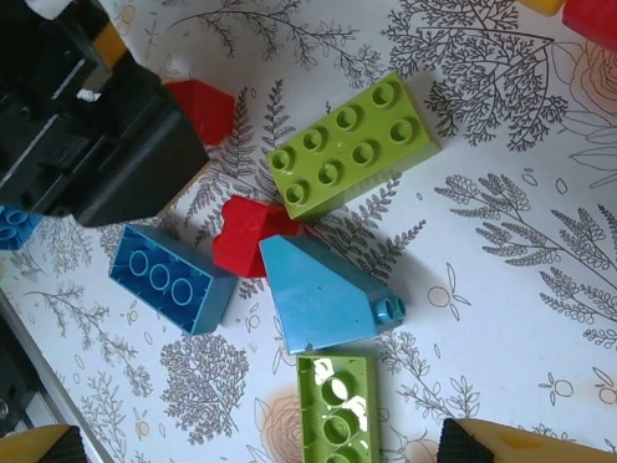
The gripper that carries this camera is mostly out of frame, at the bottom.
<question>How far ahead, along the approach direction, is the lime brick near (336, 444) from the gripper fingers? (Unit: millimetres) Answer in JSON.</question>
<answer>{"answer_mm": 80}</answer>
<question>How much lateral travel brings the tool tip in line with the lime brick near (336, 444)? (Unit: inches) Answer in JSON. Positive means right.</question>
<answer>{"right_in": 1.3}</answer>
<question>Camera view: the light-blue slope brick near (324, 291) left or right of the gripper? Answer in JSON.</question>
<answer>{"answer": "right"}</answer>
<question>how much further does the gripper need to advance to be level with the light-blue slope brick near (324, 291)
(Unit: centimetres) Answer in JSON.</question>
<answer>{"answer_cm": 9.2}</answer>
